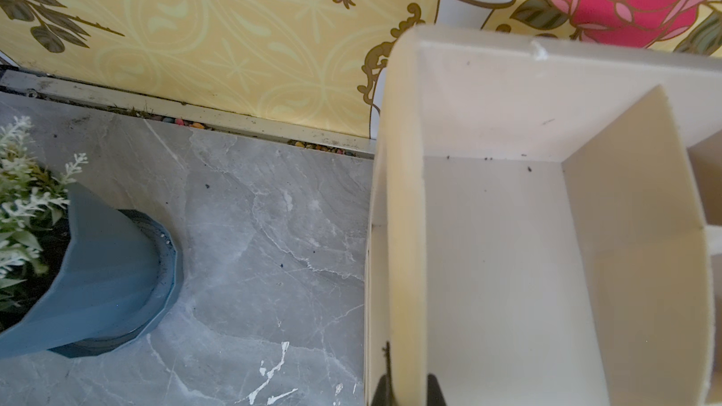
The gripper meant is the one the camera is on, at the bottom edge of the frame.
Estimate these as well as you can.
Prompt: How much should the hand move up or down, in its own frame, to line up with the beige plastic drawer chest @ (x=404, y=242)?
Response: up 4.6 centimeters

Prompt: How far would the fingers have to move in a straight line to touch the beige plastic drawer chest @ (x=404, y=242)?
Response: 4.7 centimeters

